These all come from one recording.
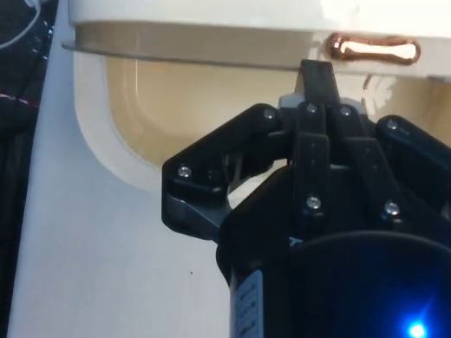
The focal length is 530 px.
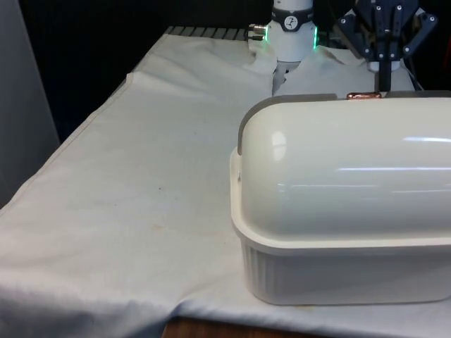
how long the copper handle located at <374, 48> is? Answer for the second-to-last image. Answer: 4.5 centimetres
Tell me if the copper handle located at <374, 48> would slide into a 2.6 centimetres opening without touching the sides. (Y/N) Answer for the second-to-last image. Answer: Y
